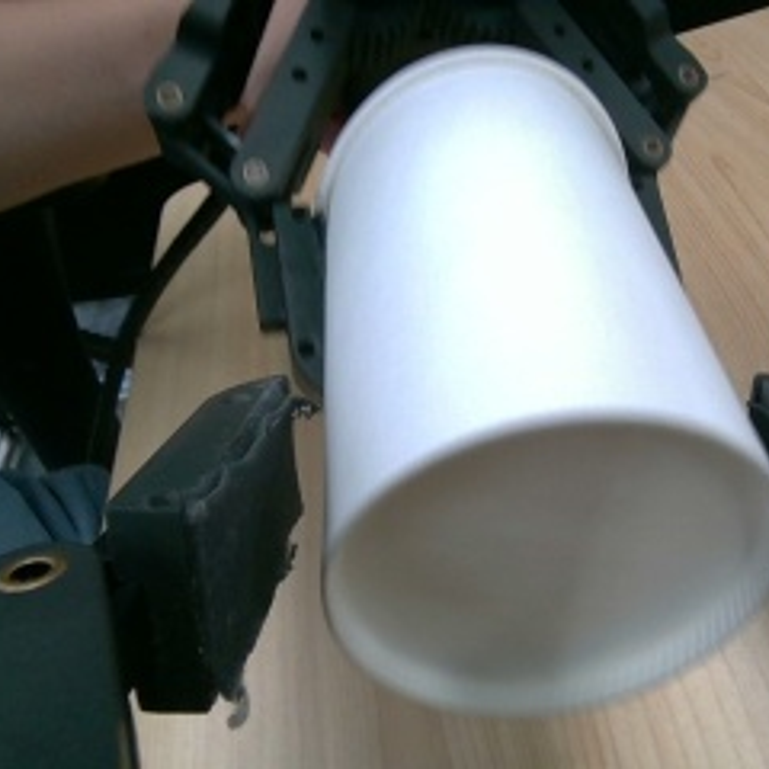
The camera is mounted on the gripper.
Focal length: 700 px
<question>Verify: width of the cup at column 555, row 549 > 2 centimetres? Yes or no?</question>
<answer>yes</answer>
